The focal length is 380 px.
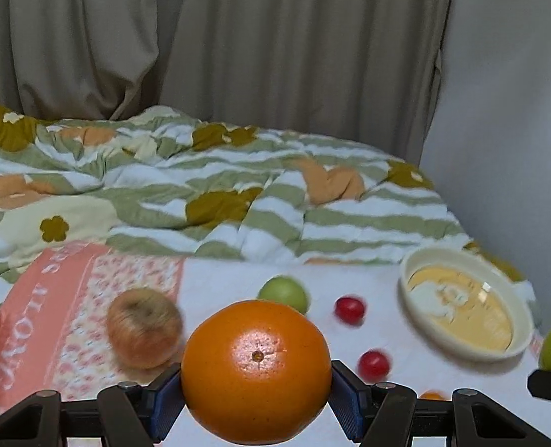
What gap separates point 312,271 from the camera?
46.9 cm

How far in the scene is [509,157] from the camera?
0.994 m

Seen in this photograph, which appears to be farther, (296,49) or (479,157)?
(296,49)

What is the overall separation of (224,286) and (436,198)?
908 mm

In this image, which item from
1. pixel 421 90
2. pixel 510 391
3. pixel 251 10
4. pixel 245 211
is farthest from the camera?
pixel 421 90

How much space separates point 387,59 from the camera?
140.7 cm

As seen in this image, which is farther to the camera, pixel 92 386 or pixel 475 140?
pixel 475 140

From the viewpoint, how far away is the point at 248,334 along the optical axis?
12.2 centimetres

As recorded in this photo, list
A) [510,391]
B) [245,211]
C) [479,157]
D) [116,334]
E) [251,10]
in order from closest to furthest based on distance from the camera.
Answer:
[116,334]
[510,391]
[245,211]
[479,157]
[251,10]

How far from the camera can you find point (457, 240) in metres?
0.916

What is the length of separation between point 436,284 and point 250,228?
39.8 cm

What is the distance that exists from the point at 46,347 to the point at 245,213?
0.574m

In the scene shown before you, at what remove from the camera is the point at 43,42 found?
3.541 ft

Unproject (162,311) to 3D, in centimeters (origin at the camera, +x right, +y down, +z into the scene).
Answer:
(-9.7, 7.3, 30.4)

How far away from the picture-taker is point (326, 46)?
135.9 centimetres

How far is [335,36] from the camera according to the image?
1.338m

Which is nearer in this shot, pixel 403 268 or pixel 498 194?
pixel 403 268

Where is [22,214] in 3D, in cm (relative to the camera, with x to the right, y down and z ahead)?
(-56.1, -4.3, 70.5)

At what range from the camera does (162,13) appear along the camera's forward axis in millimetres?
1188

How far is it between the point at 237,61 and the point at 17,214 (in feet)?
3.298

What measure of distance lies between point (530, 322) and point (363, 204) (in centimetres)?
66.0

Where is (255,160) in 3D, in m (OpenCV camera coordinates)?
(-0.058, -0.195, 1.143)

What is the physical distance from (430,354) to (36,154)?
3.423 ft
